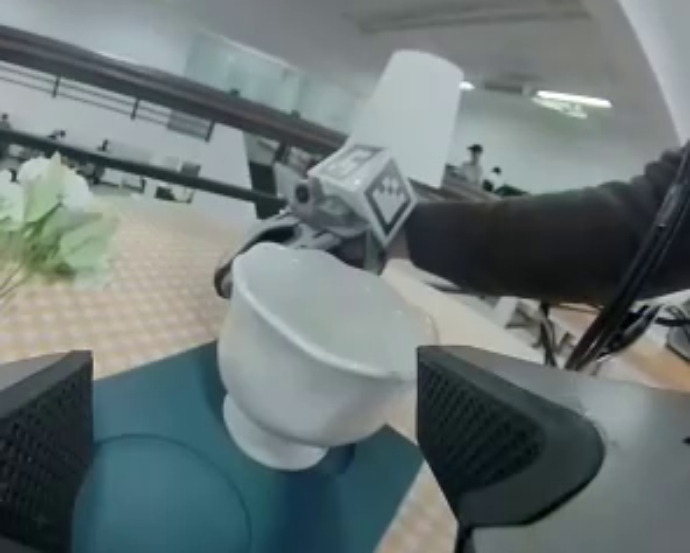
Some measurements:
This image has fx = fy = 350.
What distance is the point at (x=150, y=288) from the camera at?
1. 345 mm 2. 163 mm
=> 1. 345 mm
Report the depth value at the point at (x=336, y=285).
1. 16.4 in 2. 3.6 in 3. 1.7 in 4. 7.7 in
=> 4. 7.7 in
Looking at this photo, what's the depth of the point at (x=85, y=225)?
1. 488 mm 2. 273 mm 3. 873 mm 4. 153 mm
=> 2. 273 mm
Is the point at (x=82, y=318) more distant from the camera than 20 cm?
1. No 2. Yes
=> 2. Yes
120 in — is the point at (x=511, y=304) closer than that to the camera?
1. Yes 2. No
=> 1. Yes
